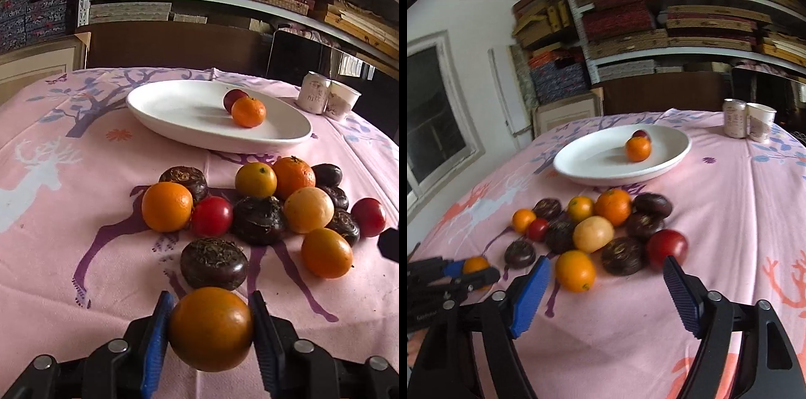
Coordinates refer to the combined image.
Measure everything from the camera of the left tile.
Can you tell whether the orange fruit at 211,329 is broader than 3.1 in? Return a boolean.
false
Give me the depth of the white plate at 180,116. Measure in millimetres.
Estimated at 326 mm.
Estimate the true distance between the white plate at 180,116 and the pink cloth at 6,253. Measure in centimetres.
Approximately 27.9 cm.
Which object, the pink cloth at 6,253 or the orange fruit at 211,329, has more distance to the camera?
The pink cloth is farther.
